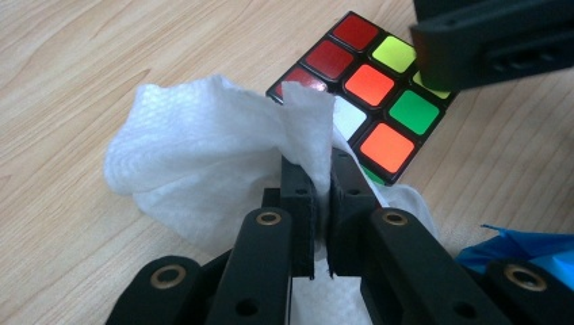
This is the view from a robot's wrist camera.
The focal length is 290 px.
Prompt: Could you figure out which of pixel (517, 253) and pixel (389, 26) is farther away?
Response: pixel (389, 26)

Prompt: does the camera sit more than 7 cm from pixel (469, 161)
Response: yes

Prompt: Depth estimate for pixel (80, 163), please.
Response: 15.6 cm

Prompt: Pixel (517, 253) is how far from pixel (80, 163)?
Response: 20.0 cm

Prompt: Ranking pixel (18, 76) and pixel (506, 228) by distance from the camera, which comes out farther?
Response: pixel (18, 76)

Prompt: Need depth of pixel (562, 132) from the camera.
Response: 16.8 cm

